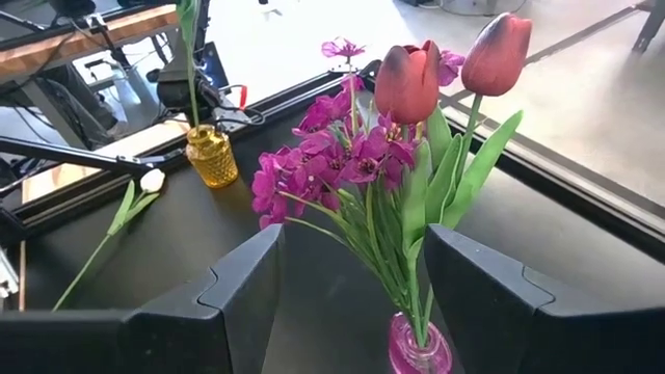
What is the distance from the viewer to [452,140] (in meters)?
0.218

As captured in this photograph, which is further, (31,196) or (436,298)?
(31,196)

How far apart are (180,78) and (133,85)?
2.206 meters

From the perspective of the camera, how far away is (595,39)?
2433mm

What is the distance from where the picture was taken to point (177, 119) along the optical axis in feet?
2.510

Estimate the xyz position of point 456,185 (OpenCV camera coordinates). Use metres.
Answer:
(0.084, 0.001, 0.227)

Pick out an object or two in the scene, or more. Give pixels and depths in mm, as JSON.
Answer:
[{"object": "purple vase", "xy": [418, 352], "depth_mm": 300}]

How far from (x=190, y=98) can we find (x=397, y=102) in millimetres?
510

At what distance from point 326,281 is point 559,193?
36.5 centimetres

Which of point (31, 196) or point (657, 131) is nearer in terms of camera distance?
point (31, 196)

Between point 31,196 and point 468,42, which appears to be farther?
point 468,42

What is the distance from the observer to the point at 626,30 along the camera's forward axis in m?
2.456

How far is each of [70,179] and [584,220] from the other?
2.923ft

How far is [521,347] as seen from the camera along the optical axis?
0.062m

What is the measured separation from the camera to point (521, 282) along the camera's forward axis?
67 millimetres

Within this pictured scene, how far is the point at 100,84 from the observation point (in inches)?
97.15

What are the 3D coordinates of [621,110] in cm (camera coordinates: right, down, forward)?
(162.3, -40.9, 186.5)

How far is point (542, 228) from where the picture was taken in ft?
1.526
